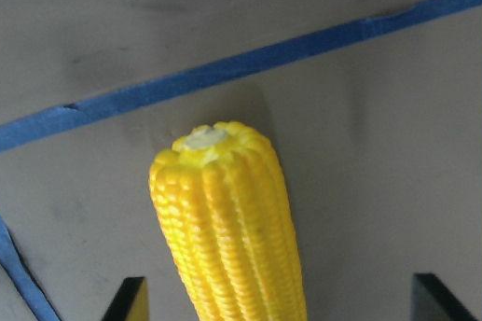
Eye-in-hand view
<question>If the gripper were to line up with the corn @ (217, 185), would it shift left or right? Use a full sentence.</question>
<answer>From the hand's current position, the corn @ (217, 185) is to the left.</answer>
